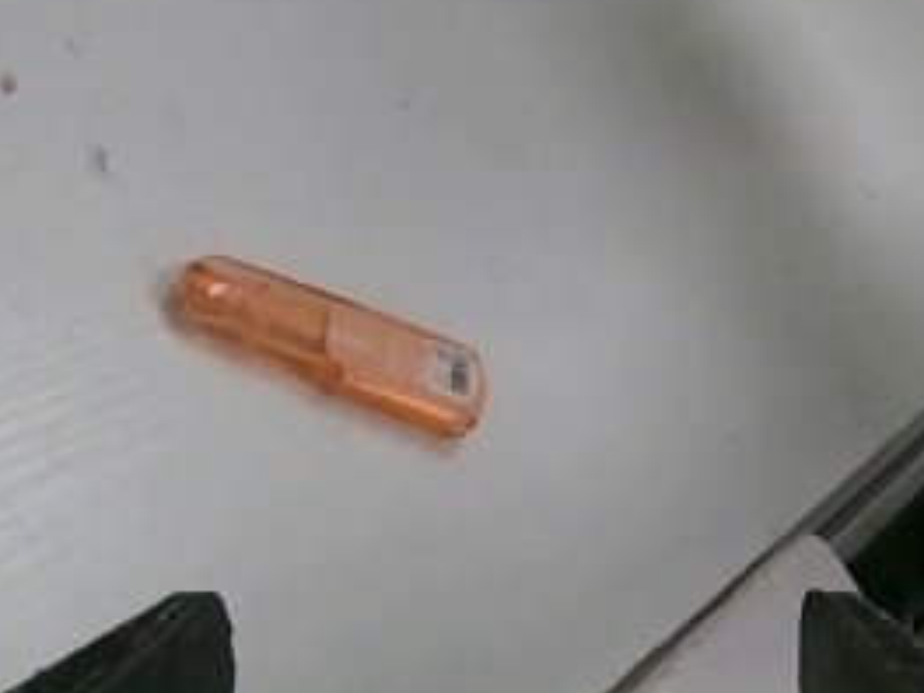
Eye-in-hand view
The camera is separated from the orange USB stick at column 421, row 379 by 0.352 metres.
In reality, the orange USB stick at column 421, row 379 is 0.022 metres wide.
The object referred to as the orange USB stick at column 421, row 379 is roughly 0.084 metres long.
